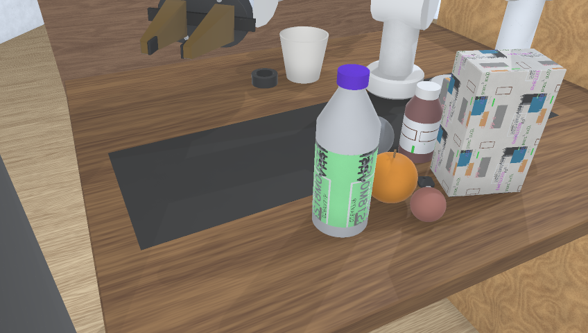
Query: Estimate depth: the ball seen at (428, 204). Give it in metres. Leave out the unit.
Result: 0.495
Query: So is the bottle seen at (421, 123) further from the camera than 1 metre, would you say? Yes or no?
Result: No
Query: Not the pixel distance, the real one: how far is pixel (526, 52) from the ball seen at (428, 204), in metres? Leave out the unit.
Result: 0.208
Query: Which of pixel (351, 139) and pixel (554, 116) is the camera farther from?
Result: pixel (554, 116)
Query: From where this photo was taken, how far away is pixel (359, 307), in metres? Leave out the unit.
Result: 0.420
